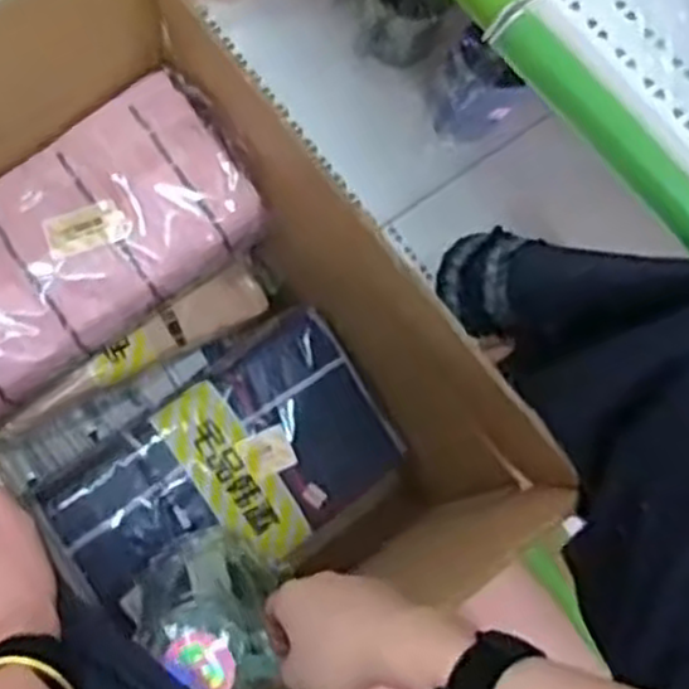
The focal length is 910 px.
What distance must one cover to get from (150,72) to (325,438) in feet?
1.289

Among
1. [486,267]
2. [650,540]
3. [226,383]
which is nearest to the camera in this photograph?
[650,540]

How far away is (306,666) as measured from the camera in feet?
1.773

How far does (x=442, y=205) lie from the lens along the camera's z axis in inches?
37.95

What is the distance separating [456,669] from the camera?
48.0cm

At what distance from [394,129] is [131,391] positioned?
0.404 m

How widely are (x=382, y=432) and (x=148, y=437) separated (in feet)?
0.772

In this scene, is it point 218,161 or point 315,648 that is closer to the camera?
point 315,648

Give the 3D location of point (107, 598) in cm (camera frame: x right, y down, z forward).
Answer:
(-22.0, 23.3, 84.7)

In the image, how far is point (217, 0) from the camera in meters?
0.954

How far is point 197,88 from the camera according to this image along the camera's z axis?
2.678ft

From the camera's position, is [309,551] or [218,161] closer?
[218,161]

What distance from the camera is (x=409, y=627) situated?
0.498m

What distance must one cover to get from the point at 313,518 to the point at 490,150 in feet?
1.347

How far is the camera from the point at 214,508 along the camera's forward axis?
869 millimetres

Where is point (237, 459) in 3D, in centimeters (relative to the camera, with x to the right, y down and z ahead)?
(-10.5, 10.8, 88.3)

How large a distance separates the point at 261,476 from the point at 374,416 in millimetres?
134

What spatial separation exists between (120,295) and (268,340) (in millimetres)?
169

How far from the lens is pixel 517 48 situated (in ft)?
1.938

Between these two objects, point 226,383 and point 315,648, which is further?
point 226,383

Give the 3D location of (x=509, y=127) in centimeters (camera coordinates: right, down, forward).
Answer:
(16.3, -22.1, 94.6)

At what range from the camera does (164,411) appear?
87.5 cm

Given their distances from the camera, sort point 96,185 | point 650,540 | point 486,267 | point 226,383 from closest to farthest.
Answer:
point 650,540, point 486,267, point 96,185, point 226,383
